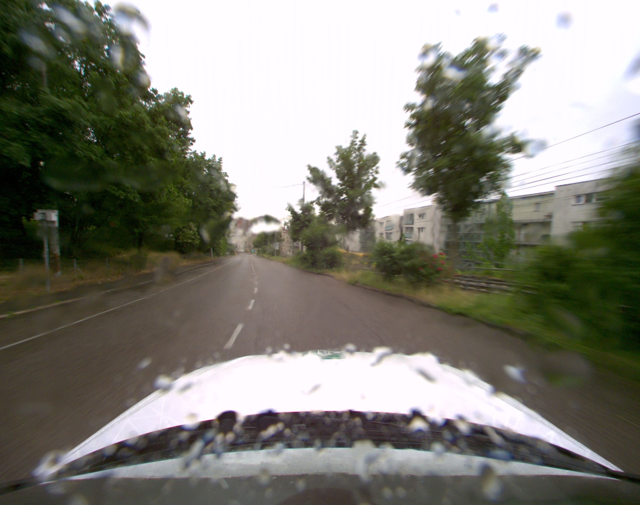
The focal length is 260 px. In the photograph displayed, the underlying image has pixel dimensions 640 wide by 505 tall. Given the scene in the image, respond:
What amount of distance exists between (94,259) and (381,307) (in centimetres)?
2005

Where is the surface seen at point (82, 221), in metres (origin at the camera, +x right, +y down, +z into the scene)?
(-14.29, -1.87, 15.71)

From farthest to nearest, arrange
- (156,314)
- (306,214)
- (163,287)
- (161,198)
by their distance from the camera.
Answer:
1. (306,214)
2. (161,198)
3. (163,287)
4. (156,314)

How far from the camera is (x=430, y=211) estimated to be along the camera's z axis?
48.5 meters

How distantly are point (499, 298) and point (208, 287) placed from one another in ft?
36.8

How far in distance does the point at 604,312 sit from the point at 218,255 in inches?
2611

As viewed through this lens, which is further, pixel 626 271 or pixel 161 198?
pixel 161 198

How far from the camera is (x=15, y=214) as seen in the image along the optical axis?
1030 cm

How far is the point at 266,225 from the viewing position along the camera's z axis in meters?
61.2

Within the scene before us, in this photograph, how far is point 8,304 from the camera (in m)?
8.04

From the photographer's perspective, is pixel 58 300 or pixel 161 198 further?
pixel 161 198

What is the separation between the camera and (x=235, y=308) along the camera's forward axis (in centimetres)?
755

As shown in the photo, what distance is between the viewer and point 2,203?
9872mm

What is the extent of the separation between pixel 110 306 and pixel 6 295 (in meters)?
3.78

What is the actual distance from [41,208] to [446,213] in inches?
601

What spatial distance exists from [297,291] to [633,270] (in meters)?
8.81

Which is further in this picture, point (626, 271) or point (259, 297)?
point (259, 297)

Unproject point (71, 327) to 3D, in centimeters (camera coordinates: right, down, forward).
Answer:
(-557, 167, 584)

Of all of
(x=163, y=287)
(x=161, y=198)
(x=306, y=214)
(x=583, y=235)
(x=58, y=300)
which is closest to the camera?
(x=583, y=235)

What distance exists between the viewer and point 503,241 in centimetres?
3074

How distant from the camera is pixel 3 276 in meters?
10.1

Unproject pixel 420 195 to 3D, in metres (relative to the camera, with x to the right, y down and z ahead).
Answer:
(2.78, -1.56, 7.19)

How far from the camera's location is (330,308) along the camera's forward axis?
705 centimetres
